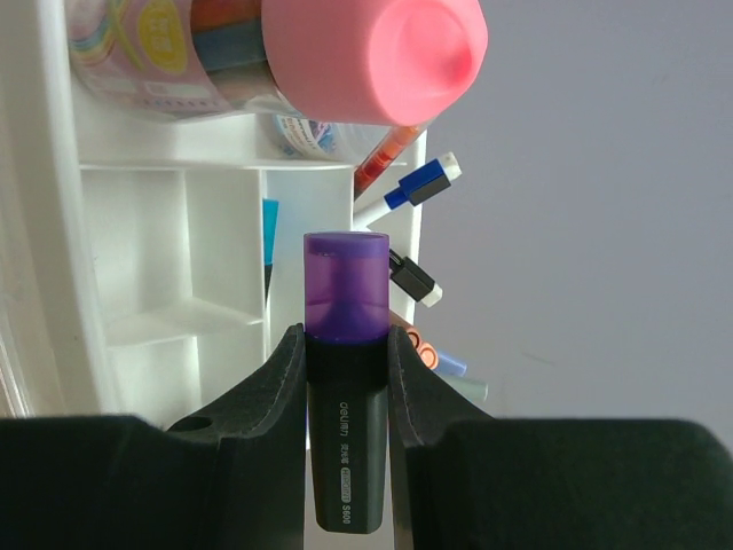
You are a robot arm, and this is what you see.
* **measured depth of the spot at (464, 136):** 38.6cm
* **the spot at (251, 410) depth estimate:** 8.1cm
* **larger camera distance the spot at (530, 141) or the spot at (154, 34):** the spot at (530, 141)
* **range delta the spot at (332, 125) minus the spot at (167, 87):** 8.0cm
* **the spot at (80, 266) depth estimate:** 14.6cm
